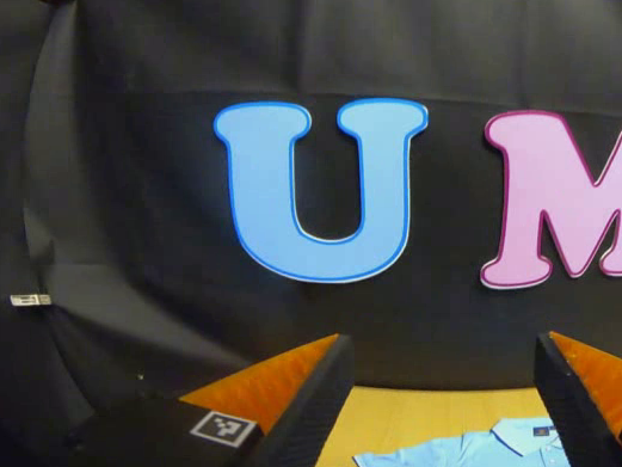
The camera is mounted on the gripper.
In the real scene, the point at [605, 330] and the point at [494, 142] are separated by 45.6cm, point to point.
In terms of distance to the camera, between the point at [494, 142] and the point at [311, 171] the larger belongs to the point at [311, 171].
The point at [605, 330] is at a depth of 54.1cm.
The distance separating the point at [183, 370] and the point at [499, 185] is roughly 78.1cm.
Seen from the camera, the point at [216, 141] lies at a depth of 61.7cm.
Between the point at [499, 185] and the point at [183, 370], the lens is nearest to the point at [499, 185].
